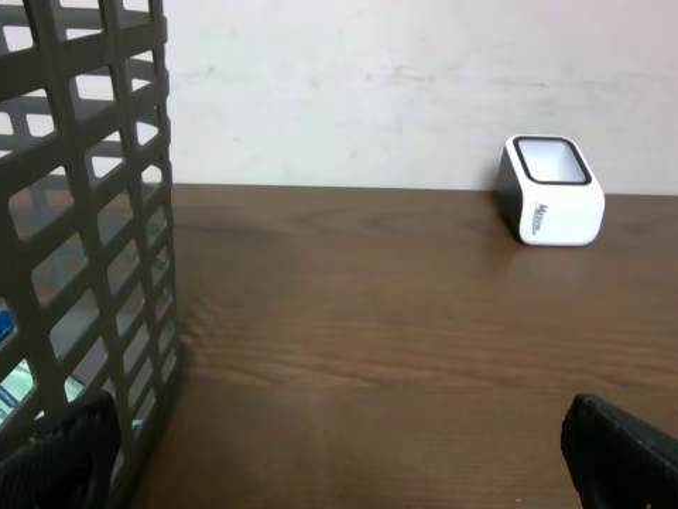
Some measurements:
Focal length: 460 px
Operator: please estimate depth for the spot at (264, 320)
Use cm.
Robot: 37.4 cm
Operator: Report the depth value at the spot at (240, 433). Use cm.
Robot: 28.1 cm
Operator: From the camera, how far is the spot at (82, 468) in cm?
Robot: 8.7 cm
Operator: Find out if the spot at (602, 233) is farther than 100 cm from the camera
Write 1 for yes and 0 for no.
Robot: 0
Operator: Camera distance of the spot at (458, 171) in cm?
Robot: 60.8 cm
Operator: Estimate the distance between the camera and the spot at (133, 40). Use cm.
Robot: 16.1 cm
